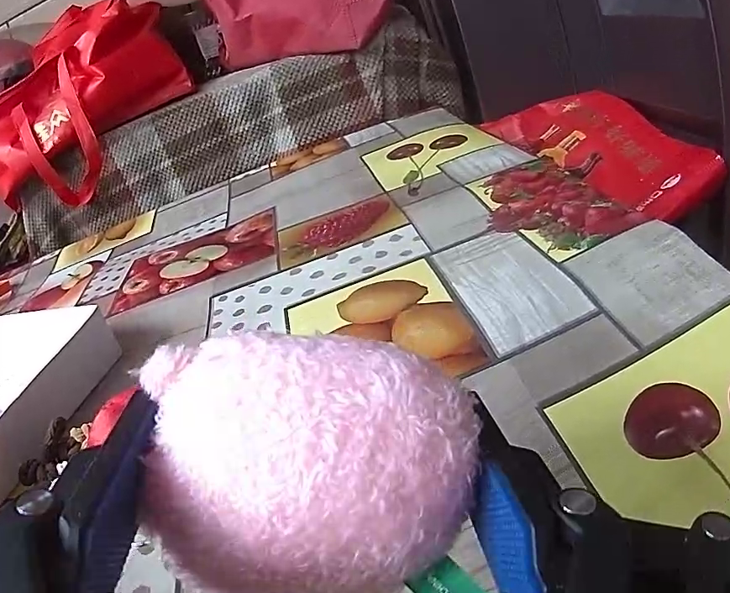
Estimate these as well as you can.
Measured from the camera, the spot at pixel x=407, y=128 is 57.3 cm away.
The spot at pixel x=219, y=449 has a depth from the camera of 8.5 cm.
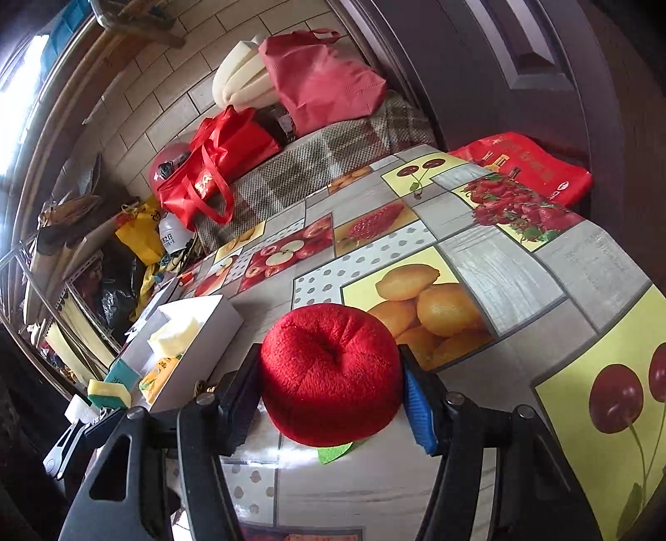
Measured from the camera, the spot at pixel x=383, y=254 is 24.9 cm away.
The spot at pixel x=339, y=213 has a depth from the camera of 38.6 cm.
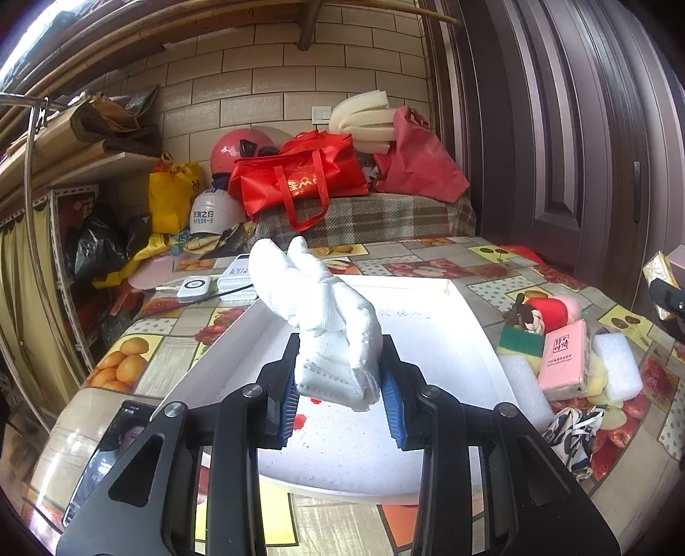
Measured from the camera, the spot at pixel x=328, y=230 is 77.1 cm away.
The spot at pixel x=263, y=400 has a depth from the camera of 7.3 cm.
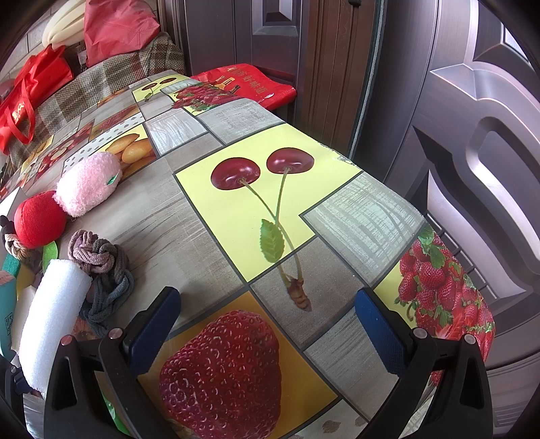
Measured from the camera, the spot at pixel x=192, y=81 is 31.8 cm away.
The spot at pixel x=432, y=209 has a depth from the camera of 32.5 cm.
